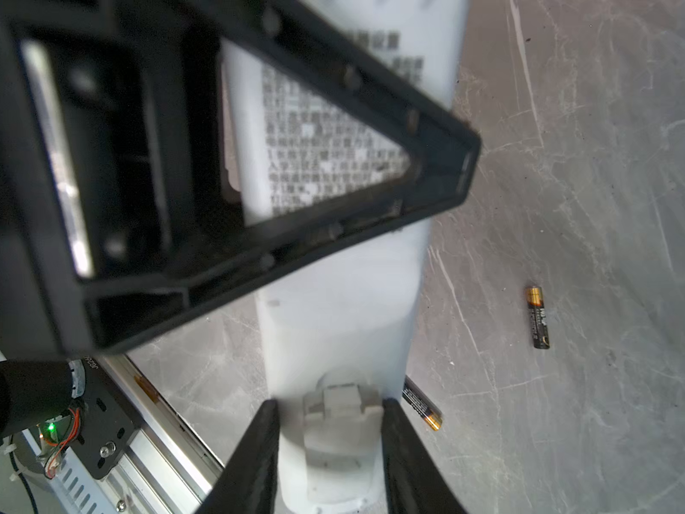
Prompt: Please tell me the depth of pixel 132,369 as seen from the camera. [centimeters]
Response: around 30.9 centimetres

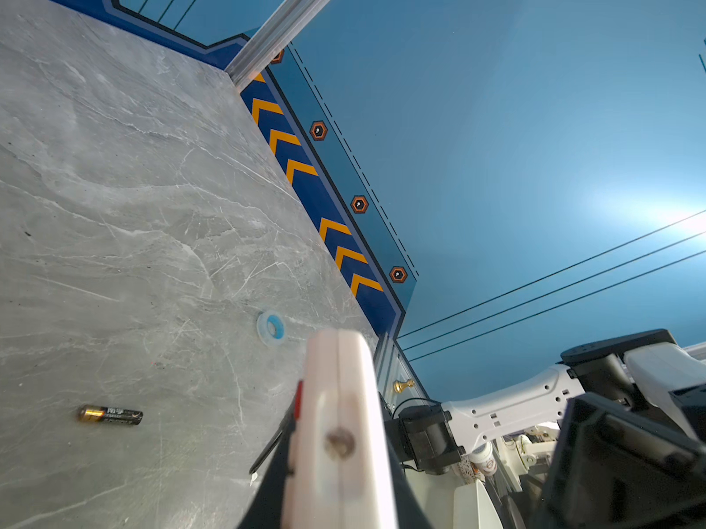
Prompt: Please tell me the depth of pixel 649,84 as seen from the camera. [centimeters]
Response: around 56.6 centimetres

